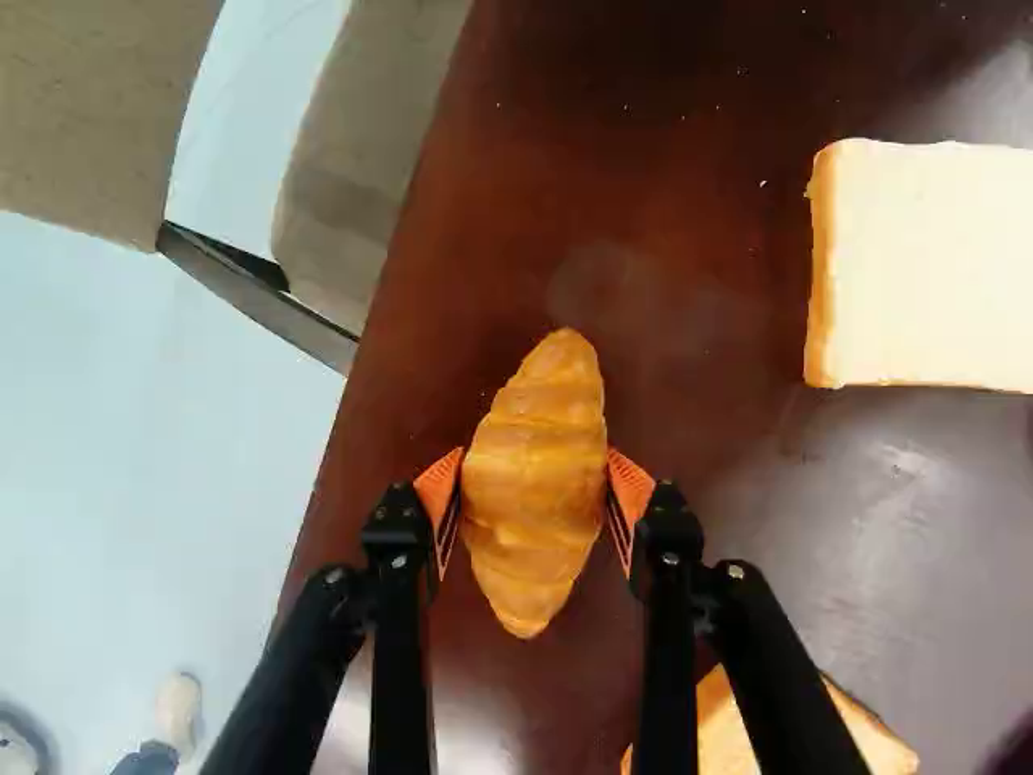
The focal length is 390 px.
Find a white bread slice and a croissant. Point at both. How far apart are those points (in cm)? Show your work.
White bread slice: pixel (924, 226), depth ≈ 16.8 cm
Croissant: pixel (536, 459), depth ≈ 15.2 cm
Gap across the image ≈ 20.2 cm
Depth gap = 16.8 - 15.2 = 1.6 cm
Total distance = √(gap across the image² + depth gap²) = √(20.2² + 1.6²) = 20.3 cm
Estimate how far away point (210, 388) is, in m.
0.943
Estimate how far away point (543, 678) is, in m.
0.208
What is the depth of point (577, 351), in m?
0.164
